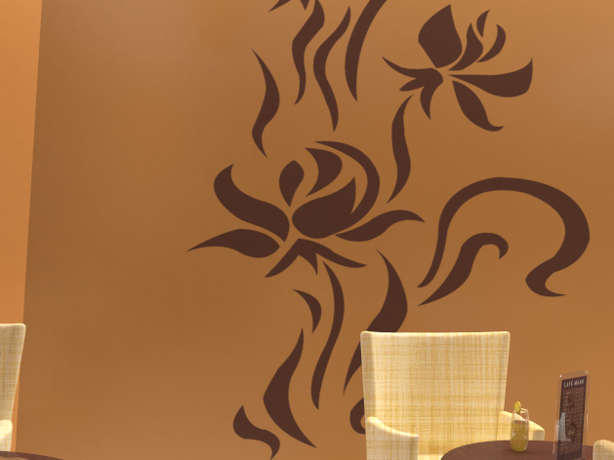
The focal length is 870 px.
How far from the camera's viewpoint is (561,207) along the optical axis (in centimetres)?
444

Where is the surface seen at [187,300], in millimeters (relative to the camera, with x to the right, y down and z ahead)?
(-554, 330, 4070)

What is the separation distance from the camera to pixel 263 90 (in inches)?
162

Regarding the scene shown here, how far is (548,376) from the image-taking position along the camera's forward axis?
4.45 meters

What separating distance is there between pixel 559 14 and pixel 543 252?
4.06ft

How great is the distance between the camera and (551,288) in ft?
14.5

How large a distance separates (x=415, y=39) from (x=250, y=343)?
1.69 m

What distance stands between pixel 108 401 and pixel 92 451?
24 cm

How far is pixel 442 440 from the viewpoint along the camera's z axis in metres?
3.81

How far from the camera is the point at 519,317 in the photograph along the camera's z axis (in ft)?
14.5

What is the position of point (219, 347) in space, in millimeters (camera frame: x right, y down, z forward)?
(-412, 554, 4102)

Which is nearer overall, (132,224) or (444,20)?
(132,224)

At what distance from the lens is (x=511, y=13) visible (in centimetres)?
435

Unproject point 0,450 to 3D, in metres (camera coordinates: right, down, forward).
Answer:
(-1.02, 0.74, 2.95)

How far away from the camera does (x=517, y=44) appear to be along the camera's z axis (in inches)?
172

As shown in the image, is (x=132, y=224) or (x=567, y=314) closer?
(x=132, y=224)

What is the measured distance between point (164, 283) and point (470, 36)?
1.93 metres

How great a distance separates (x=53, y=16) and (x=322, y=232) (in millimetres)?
1574

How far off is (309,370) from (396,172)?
3.47 feet

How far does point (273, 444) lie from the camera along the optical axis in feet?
13.7

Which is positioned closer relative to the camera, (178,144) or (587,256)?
(178,144)
